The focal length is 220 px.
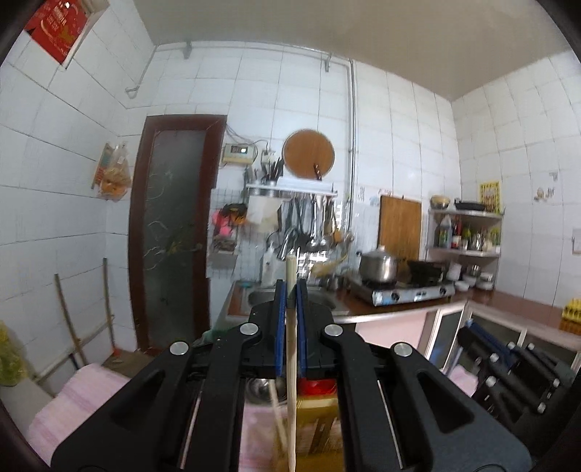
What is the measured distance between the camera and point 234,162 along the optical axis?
138.3cm

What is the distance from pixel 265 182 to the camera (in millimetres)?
1367

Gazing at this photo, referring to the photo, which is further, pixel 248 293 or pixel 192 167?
pixel 192 167

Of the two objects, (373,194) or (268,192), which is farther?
(373,194)

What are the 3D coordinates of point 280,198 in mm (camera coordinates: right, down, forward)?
(-63, -207, 1391)

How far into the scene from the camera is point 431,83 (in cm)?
156.4

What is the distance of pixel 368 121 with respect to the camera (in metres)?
1.573

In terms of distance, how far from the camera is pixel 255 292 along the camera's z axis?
4.042 ft

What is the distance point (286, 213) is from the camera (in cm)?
142.5

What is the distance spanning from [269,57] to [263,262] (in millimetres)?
1594

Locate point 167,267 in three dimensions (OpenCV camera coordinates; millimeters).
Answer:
(-852, 253, 1379)

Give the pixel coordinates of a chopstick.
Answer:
(291, 363)

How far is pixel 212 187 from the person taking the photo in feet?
4.586

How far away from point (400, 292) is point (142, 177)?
71.71 inches

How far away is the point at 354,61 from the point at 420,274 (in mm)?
1857

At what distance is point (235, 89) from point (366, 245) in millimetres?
1515

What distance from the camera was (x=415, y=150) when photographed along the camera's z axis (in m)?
1.668
